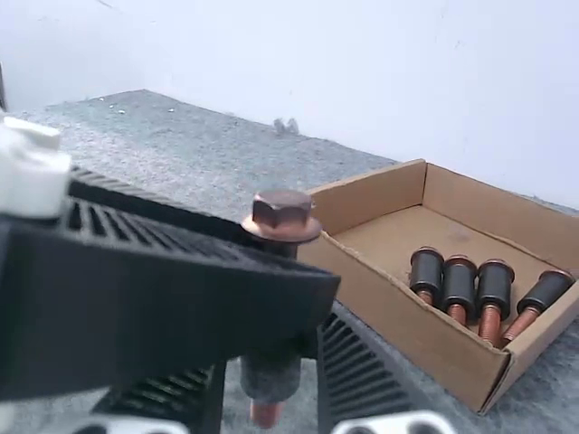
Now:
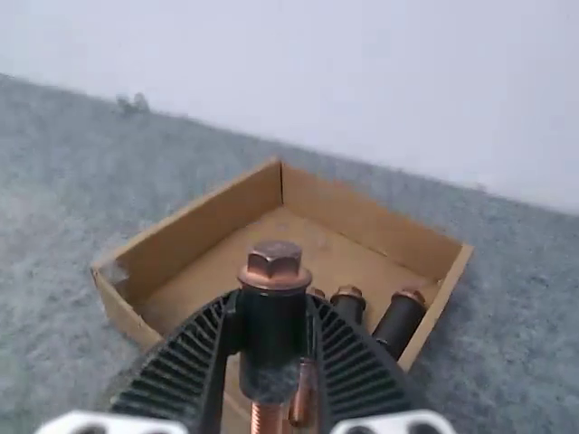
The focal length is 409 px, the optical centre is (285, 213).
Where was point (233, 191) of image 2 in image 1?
[387, 177]
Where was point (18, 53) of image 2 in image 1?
[201, 86]
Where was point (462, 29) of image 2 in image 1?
out of view
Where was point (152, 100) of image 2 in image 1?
[302, 126]
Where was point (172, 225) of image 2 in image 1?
[338, 190]
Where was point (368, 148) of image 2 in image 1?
[503, 176]
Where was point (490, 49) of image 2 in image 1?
out of view
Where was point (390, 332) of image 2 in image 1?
[543, 293]
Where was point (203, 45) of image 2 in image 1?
[359, 79]
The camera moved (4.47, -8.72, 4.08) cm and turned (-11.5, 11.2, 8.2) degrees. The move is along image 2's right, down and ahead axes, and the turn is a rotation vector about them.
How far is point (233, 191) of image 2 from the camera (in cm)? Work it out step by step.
In image 1: (387, 177)
Lens distortion: small
Without the rotation = (387, 177) rotated by (11.5, -11.2, -8.2) degrees = (295, 85)
Shift in y = 85 − 191 = -106 px
Pixels from centre = 85 − 213 = -128 px
Depth = (focal length × move down − pixels from centre × move ahead) / shift = (409 × (-8.72) − (-128) × 4.08) / (-106) = (-3566.48 − (-522.24)) / (-106) = -3044.24 / (-106) = 28.7 cm
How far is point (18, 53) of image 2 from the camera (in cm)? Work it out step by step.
In image 1: (201, 86)
Lens distortion: small
Without the rotation = (201, 86) rotated by (11.5, -11.2, -8.2) degrees = (74, -2)
Shift in x = 74 − 18 = 56 px
Pixels from centre = 74 − 285 = -211 px
Depth = (focal length × move right − pixels from centre × move ahead) / shift = (409 × 4.47 − (-211) × 4.08) / 56 = (1828.23 − (-860.88)) / 56 = 2689.11 / 56 = 48.0 cm
